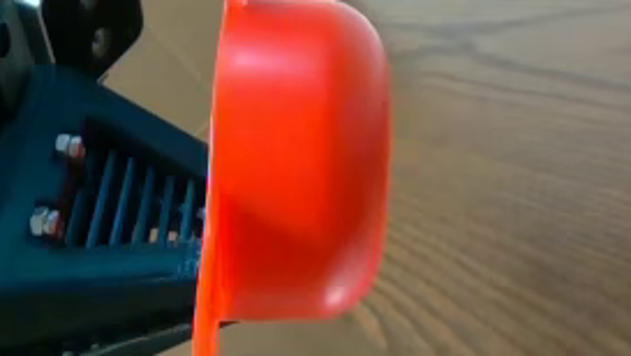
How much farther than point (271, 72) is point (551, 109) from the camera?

Approximately 16.3 in.

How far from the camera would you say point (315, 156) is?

Approximately 4.0 in.

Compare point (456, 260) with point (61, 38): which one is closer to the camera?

Point (61, 38).

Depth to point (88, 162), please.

Approximately 6.3 in.

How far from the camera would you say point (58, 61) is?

Approximately 7.8 in.

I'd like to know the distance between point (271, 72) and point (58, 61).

Approximately 4.5 in.

